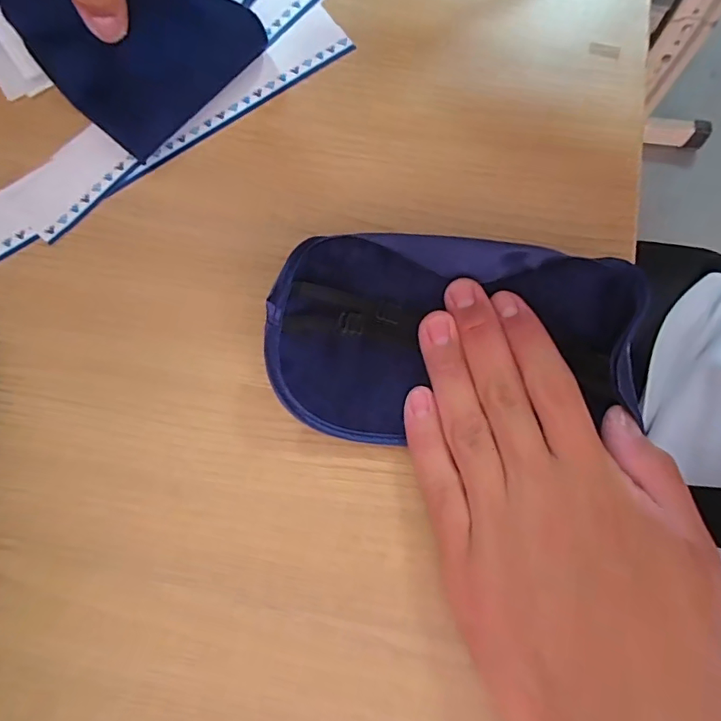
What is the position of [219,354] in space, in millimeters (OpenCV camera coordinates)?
(-64, -3, 225)

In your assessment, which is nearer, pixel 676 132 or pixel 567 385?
pixel 567 385

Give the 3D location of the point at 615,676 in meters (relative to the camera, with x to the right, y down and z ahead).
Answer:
(0.081, 0.101, 0.157)

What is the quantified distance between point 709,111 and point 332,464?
58.16 inches

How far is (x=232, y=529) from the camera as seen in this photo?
209 mm

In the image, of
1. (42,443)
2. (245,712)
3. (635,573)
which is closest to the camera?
(635,573)

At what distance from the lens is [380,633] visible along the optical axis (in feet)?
0.654

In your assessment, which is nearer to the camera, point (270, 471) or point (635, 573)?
point (635, 573)

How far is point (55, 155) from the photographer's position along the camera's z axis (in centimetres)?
24.8

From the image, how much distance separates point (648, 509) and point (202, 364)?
190 mm

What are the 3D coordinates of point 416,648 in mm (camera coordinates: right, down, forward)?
(22, 115, 198)

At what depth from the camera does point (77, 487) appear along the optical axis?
0.214 meters

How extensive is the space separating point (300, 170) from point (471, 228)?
8.9 cm

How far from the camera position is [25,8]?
0.242 m

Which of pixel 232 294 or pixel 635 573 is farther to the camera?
pixel 232 294

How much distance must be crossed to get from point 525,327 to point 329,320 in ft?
0.274

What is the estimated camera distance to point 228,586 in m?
0.206

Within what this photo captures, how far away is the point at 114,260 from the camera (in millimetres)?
235

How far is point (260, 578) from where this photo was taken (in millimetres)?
206

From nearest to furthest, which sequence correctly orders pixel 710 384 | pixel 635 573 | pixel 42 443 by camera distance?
pixel 635 573, pixel 42 443, pixel 710 384

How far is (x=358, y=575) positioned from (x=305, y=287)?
12.2 cm

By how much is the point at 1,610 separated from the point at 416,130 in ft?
0.931

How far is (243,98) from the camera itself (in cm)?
25.5
